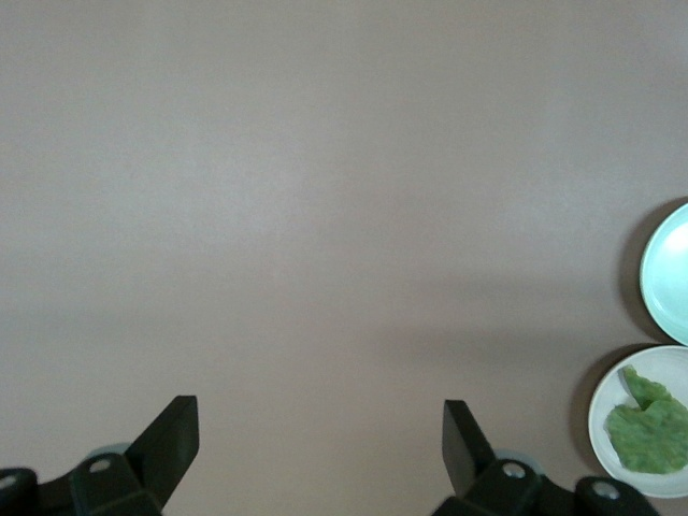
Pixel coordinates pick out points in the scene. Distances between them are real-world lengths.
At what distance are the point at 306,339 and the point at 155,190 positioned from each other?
27.8 cm

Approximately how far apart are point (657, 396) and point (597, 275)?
0.553ft

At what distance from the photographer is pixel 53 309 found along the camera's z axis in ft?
1.826

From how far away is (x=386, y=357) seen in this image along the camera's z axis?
0.550 m

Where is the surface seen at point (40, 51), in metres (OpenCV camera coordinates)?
(-0.394, -0.272, 0.531)

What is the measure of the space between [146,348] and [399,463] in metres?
0.374

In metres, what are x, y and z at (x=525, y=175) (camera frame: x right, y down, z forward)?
(0.226, -0.111, 0.529)

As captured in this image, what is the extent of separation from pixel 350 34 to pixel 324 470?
572 millimetres

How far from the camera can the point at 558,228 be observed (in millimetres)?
532

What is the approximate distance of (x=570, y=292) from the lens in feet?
1.766

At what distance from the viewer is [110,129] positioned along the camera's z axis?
21.14 inches

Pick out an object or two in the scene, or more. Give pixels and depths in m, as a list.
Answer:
- pale beige-pink plate [602,416]: 0.541 m
- crinkled green lettuce [646,436]: 0.534 m
- empty mint-green plate [672,269]: 0.524 m

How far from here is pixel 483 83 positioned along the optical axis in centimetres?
52.2

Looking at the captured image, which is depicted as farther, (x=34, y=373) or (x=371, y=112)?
(x=34, y=373)

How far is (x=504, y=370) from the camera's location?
1.796 feet

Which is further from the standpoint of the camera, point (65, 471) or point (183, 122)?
point (65, 471)

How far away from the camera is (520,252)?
21.10 inches
